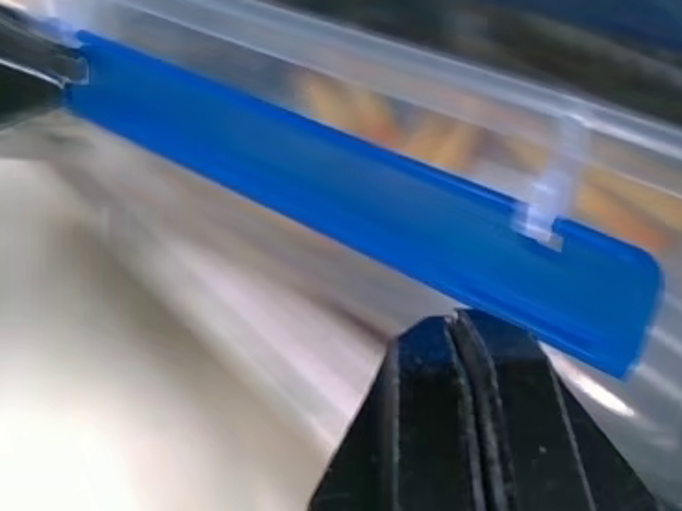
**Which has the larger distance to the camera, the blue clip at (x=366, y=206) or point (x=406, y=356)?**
blue clip at (x=366, y=206)

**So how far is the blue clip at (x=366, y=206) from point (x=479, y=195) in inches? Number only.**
0.8

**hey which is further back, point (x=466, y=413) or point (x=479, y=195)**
point (x=479, y=195)

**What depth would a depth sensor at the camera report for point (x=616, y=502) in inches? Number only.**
2.4

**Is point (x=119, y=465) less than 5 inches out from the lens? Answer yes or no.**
no

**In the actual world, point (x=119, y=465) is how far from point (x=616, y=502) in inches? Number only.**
6.3

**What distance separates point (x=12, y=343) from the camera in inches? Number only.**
9.3

